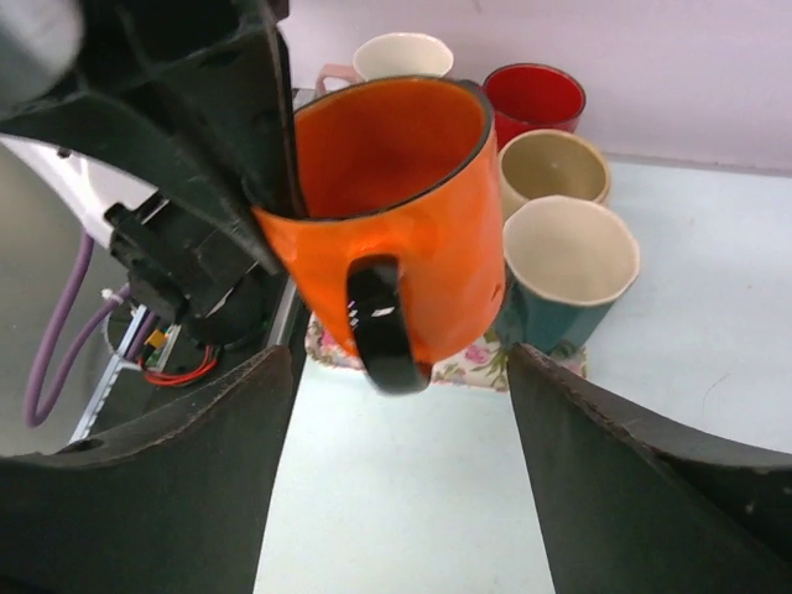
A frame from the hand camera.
Question: Dragging the green mug at pixel (573, 254) to the right in the image: away from the centre or toward the centre?
Answer: away from the centre

Question: With a horizontal ruler's zero at the left edge of the photo, which has the smaller reading, the beige mug at pixel (391, 55) or the green mug at pixel (573, 254)?
Answer: the beige mug

Question: Sweeping upward from the bottom border of the picture, would the red mug at pixel (532, 95) be reached after the orange mug at pixel (394, 256)?
Answer: yes

Question: Would the claim 'the orange mug at pixel (394, 256) sits to the left of the red mug at pixel (532, 95) from the camera's view' be accurate?
Answer: yes

Question: Suppose a grasp at the current spot misses the red mug at pixel (532, 95). Seen from the camera, which side of the empty grasp is the red mug at pixel (532, 95) on, right or left?
Answer: right

Question: Adding atmospheric haze in post, where far objects fade toward gray, which of the orange mug at pixel (394, 256) or the green mug at pixel (573, 254) would keep more of its original color?
Answer: the orange mug

